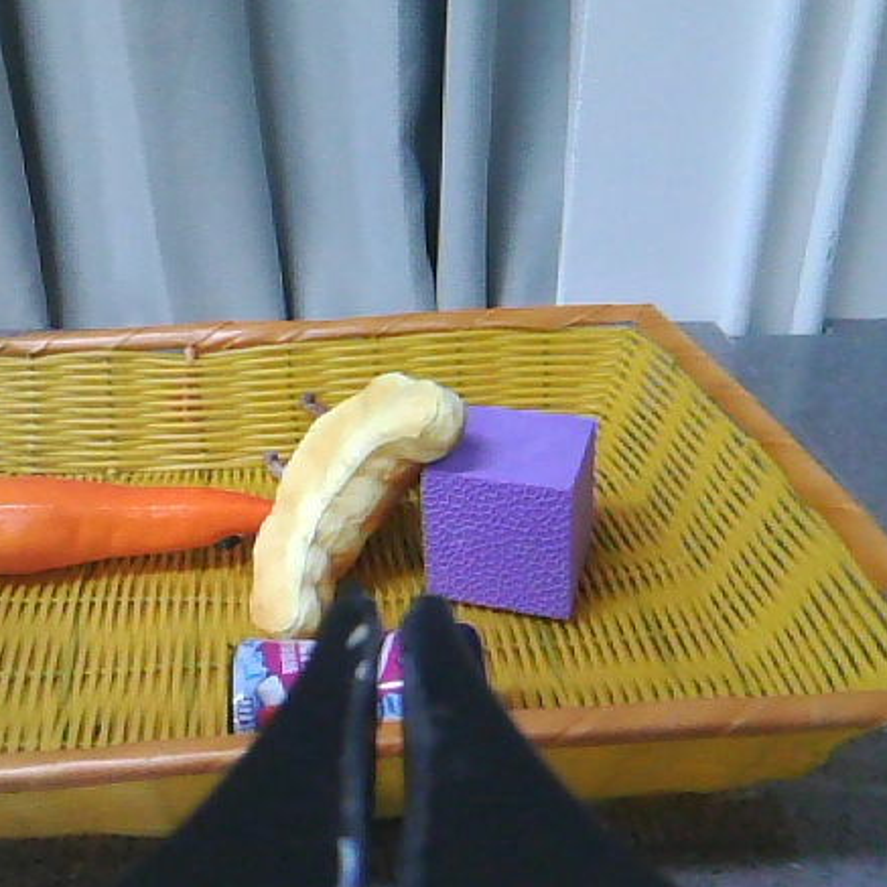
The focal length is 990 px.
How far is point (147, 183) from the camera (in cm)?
63.5
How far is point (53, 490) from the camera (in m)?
0.415
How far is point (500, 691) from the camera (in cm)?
35.9
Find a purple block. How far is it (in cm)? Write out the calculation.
Position in the image: (508, 498)
Edges: (496, 607), (517, 411)
Size in the image = sqrt((517 - 496)^2 + (607 - 411)^2) = 197 px
Actual size: about 8.1 cm
Distance = focal length * actual size / size in the image = 990 * 8.1 / 197 = 40.7 cm
